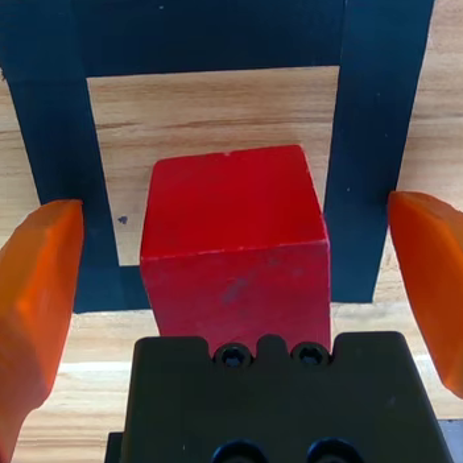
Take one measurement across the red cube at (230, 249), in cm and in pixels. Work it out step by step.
True size ≈ 3.9 cm
Edges: (139, 254), (328, 244)
Size in pixels = √((328 − 139)² + (254 − 244)²) = 189 px
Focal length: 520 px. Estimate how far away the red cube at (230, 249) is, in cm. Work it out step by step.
Distance = focal length × true size / size in pixels = 520 × 3.9 / 189 = 10.7 cm
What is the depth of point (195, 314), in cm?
11.8
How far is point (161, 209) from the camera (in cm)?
12.1
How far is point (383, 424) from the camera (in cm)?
6.7
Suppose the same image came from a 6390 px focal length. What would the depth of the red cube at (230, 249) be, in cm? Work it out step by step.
Distance = focal length × true size / size in pixels = 6390 × 3.9 / 189 = 131.9 cm
